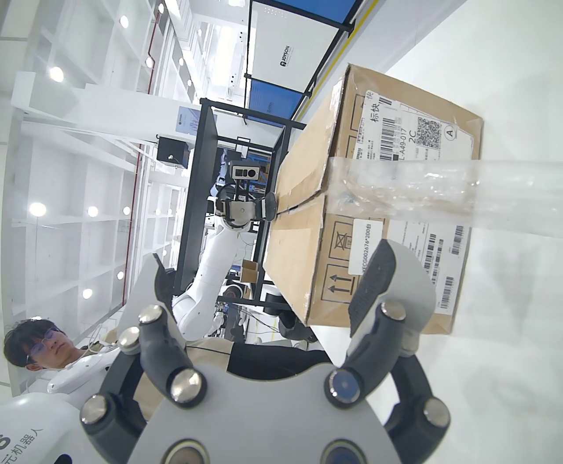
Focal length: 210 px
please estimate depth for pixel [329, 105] 210 millimetres
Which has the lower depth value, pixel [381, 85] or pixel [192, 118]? Pixel [381, 85]
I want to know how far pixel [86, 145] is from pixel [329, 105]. 5051 millimetres
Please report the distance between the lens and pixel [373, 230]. 192 millimetres
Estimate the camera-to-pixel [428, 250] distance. 204 millimetres
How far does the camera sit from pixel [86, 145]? 3600 millimetres
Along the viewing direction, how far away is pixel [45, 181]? 3213 millimetres
